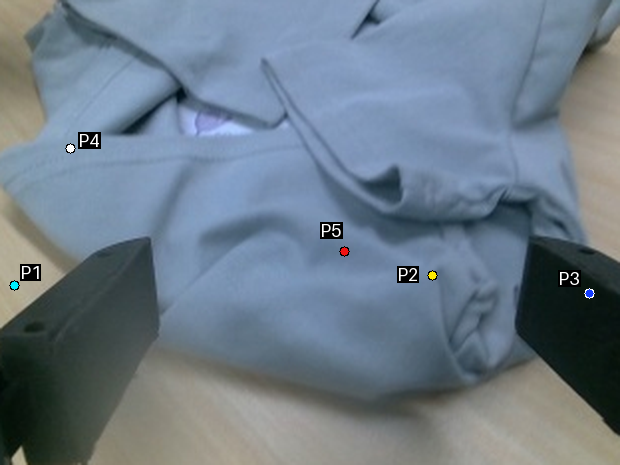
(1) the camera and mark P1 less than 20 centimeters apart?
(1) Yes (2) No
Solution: 1
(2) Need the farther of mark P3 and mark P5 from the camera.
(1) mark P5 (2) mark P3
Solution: 1
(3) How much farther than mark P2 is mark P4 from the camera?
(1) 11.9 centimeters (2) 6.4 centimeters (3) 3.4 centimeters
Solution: 3
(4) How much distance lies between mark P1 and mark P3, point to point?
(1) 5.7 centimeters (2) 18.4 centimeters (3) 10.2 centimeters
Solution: 2
